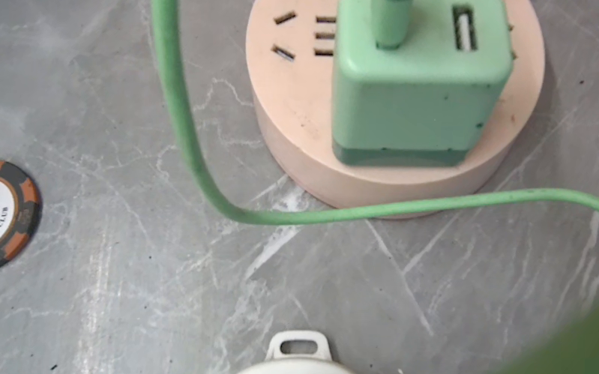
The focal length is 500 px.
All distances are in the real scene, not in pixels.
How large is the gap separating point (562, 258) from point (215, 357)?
0.120 m

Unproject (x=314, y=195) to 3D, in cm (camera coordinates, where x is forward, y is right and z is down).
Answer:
(17.8, 0.6, 0.3)

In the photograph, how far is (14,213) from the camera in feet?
0.596

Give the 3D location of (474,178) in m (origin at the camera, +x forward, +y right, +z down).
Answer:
(0.158, 0.056, -0.002)

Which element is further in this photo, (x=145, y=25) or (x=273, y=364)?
(x=145, y=25)

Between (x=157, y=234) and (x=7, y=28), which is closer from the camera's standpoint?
(x=157, y=234)

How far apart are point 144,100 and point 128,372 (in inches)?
3.69

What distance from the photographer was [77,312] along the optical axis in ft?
0.559

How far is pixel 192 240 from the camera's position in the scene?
0.581 feet

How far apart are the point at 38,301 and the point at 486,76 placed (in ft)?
0.504

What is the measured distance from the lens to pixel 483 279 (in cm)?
16.7

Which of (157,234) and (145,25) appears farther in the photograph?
(145,25)

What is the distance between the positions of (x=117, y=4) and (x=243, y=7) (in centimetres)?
5.3

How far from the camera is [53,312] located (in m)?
0.171

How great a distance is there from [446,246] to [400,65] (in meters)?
0.080

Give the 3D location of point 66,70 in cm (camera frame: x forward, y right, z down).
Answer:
(20.5, -9.1, -4.3)

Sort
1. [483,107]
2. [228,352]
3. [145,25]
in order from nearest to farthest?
[483,107]
[228,352]
[145,25]

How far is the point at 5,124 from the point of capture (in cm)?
19.8

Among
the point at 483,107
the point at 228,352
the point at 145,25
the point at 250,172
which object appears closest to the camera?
the point at 483,107

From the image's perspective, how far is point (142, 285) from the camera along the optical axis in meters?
0.172

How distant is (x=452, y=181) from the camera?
0.152 metres

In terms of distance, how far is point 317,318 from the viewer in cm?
16.5

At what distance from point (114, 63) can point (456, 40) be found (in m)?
0.142
